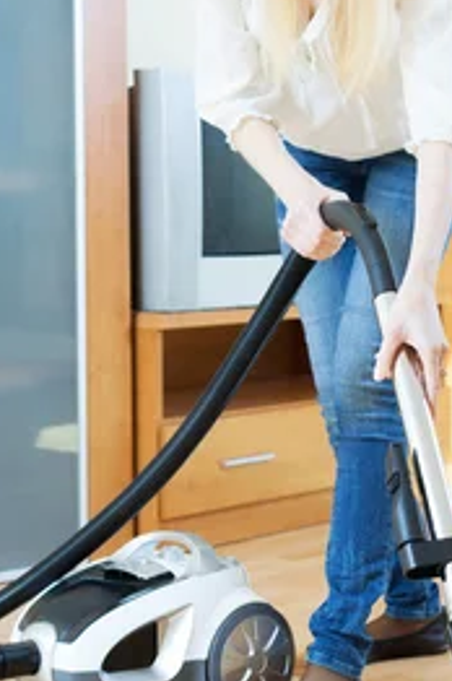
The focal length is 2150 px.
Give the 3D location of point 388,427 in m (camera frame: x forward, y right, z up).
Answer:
(2.97, 0.22, -0.12)

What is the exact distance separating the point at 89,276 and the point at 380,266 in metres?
1.92

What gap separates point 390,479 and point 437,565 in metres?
0.15

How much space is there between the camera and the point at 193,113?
14.1 ft

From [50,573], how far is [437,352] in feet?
2.81

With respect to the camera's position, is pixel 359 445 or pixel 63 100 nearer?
pixel 359 445

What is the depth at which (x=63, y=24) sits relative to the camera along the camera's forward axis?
410 cm

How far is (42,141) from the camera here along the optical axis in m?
4.08

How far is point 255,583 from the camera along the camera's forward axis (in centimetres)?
398

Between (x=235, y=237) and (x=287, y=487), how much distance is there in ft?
1.79

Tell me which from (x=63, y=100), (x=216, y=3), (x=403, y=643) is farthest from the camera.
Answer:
(x=63, y=100)

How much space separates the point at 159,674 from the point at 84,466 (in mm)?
1322

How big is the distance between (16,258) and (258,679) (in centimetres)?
133

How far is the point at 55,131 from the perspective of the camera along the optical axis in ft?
13.4

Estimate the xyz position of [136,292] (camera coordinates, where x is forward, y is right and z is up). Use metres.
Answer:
(4.34, -0.18, 0.10)

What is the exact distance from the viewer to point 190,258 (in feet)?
14.2

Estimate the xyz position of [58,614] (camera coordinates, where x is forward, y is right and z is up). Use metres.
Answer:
(2.91, -0.23, -0.37)

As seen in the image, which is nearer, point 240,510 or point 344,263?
point 344,263

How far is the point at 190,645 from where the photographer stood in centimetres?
290

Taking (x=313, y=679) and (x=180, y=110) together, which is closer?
(x=313, y=679)

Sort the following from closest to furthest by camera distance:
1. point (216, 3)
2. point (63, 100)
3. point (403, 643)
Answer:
point (216, 3) < point (403, 643) < point (63, 100)

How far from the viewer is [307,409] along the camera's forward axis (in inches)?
181

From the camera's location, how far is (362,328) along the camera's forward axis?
9.56ft
